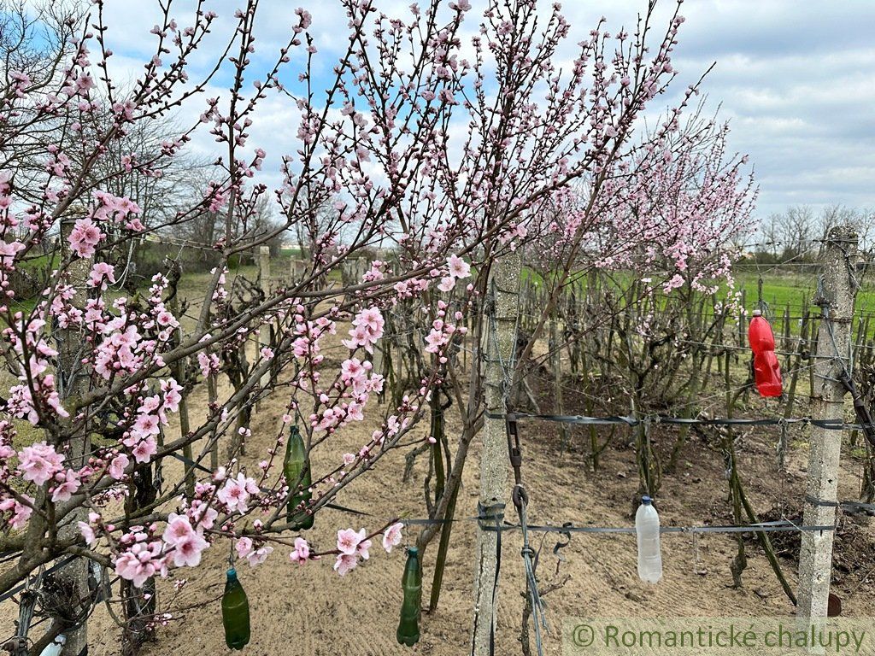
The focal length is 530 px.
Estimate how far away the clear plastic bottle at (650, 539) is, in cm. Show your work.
Endpoints: (646, 495), (651, 583)
Real size ≈ 34.7 cm
Size in pixels = √((651 - 646)² + (583 - 495)²) = 88 px
Depth = focal length × real size / size in pixels = 530 × 34.7 / 88 = 209.0 cm
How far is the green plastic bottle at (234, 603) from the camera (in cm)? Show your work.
Endpoints: (231, 566), (239, 650)
Real size ≈ 39.3 cm
Size in pixels = √((239 - 231)² + (650 - 566)²) = 84 px
Depth = focal length × real size / size in pixels = 530 × 39.3 / 84 = 248.0 cm
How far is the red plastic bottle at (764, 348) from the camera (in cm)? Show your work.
Endpoints: (757, 310), (771, 397)
Real size ≈ 39.5 cm
Size in pixels = √((771 - 757)² + (397 - 310)²) = 88 px
Depth = focal length × real size / size in pixels = 530 × 39.5 / 88 = 237.9 cm
